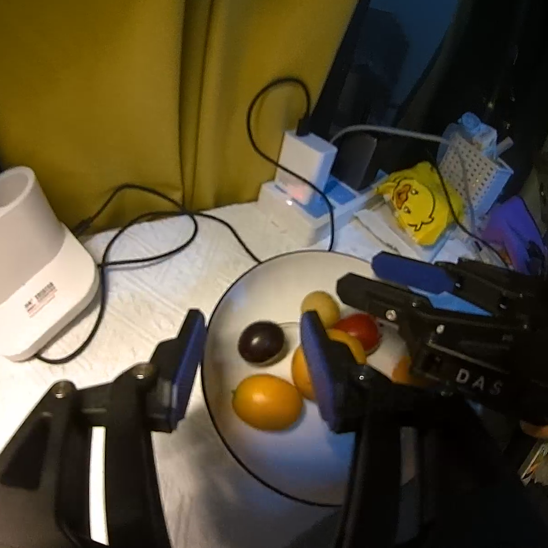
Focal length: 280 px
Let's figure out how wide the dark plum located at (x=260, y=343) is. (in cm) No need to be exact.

Roughly 3 centimetres

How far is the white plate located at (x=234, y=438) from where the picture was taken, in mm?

Roughly 116 millimetres

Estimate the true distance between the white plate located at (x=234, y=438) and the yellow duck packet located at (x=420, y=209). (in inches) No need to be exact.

Roughly 10 inches

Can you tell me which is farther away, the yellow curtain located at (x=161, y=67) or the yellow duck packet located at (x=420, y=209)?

The yellow duck packet

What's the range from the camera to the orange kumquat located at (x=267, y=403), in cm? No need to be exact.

Roughly 12 centimetres

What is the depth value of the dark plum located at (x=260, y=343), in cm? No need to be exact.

Roughly 15 centimetres

